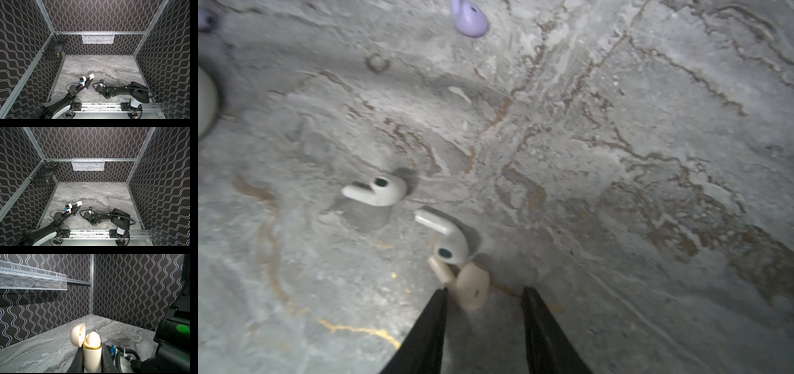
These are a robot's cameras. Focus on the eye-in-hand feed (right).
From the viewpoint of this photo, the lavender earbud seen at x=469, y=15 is one hundred eight millimetres away.
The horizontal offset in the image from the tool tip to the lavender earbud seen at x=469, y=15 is six millimetres left.
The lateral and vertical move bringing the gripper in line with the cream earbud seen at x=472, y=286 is five millimetres left and three millimetres up.
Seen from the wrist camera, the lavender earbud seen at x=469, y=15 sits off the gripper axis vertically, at one hundred eleven millimetres up.
